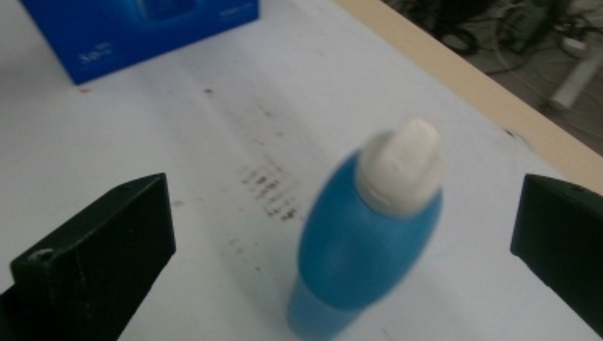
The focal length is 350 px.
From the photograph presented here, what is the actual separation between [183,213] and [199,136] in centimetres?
8.8

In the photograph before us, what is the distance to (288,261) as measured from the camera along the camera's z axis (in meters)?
0.30

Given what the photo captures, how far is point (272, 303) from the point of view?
0.918 ft

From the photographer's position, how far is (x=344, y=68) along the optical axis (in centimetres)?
43.6

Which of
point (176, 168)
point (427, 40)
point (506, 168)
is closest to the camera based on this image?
point (176, 168)

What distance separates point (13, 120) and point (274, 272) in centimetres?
31.3

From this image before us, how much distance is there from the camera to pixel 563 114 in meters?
1.34

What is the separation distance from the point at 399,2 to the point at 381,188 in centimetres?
172.3

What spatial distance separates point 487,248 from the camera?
31.5 cm

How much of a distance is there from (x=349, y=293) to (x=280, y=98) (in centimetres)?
29.3

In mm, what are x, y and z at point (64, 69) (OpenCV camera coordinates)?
(-251, -107, 370)

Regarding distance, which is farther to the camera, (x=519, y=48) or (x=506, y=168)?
(x=519, y=48)

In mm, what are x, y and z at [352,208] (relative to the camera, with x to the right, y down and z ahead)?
(21, 16, 141)

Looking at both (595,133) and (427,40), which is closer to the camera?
(427,40)

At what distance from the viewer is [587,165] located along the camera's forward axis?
1.266 feet

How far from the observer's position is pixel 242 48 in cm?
44.4

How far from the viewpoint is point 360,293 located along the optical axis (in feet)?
0.48

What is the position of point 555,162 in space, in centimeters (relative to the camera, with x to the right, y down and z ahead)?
(28.7, -0.9, 38.3)

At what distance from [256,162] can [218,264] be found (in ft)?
0.35

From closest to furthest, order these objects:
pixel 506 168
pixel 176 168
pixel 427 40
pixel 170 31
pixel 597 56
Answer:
1. pixel 176 168
2. pixel 506 168
3. pixel 170 31
4. pixel 427 40
5. pixel 597 56

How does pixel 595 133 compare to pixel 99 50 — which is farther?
pixel 595 133

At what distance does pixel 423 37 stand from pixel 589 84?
1.43 metres

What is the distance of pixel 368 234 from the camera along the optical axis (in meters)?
0.14
